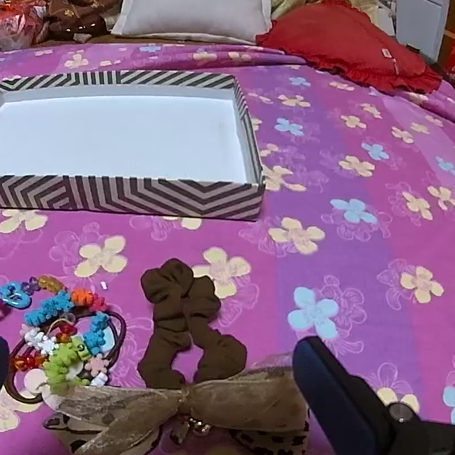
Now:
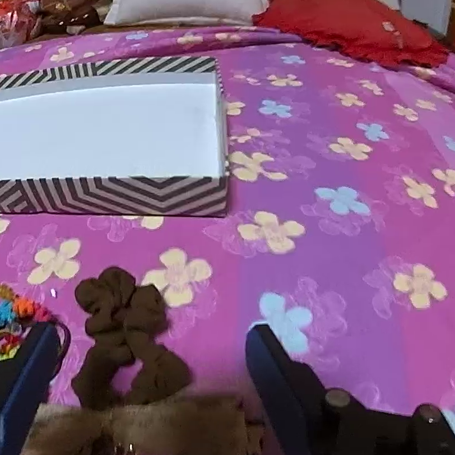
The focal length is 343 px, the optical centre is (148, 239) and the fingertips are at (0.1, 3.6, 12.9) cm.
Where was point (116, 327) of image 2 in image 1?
[180, 314]
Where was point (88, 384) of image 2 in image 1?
[155, 367]
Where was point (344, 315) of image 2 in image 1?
[363, 307]
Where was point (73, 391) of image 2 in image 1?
[139, 375]
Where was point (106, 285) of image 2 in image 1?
[170, 275]
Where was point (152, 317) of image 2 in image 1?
[211, 305]
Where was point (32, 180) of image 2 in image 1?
[80, 177]
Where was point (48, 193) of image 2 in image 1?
[94, 191]
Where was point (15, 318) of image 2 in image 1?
[72, 308]
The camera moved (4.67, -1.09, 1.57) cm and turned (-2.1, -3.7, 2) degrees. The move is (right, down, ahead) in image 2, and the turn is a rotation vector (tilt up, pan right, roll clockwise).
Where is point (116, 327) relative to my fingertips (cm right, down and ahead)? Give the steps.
In image 1: (180, 314)
Lens distortion: small
With the camera's turn undone = (180, 314) rotated by (2.1, 3.7, -2) degrees = (205, 300)
Parallax in x = 205 - 116 = 89 px
Pixels from centre = 205 - 148 = 57 px
Depth = (focal length · move right - pixels from centre · move ahead) / parallax = (343 · 4.67 - 57 · 1.57) / 89 = (1601.81 - 89.49) / 89 = 1512.32 / 89 = 17.0 cm
Right of the camera = (x - centre x) · depth / focal length = (116 - 148) · 17.0 / 343 = -1.6 cm
Down from the camera = (y - centre y) · depth / focal length = (327 - 239) · 17.0 / 343 = 4.4 cm
Offset = (right, down, depth) - fingertips = (-1.6, 4.4, 17.0) - (0.1, 3.6, 12.9) = (-1.7, 0.8, 4.1) cm
Between the fingers? no
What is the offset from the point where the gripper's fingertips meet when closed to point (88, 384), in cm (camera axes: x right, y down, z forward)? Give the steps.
In image 1: (155, 367)
Lens distortion: noticeable, but triangulation still works here
With the camera's turn undone = (155, 367) rotated by (2.1, 3.7, -2) degrees = (181, 353)
Parallax in x = 181 - 88 = 93 px
Pixels from centre = 181 - 148 = 33 px
Depth = (focal length · move right - pixels from centre · move ahead) / parallax = (343 · 4.67 - 33 · 1.57) / 93 = (1601.81 - 51.81) / 93 = 1550 / 93 = 16.7 cm
Right of the camera ≈ -3.1 cm
Down from the camera ≈ 7.6 cm
Offset = (right, down, depth) - fingertips = (-3.1, 7.6, 16.7) - (0.1, 3.6, 12.9) = (-3.2, 4.0, 3.8) cm
Between the fingers? no
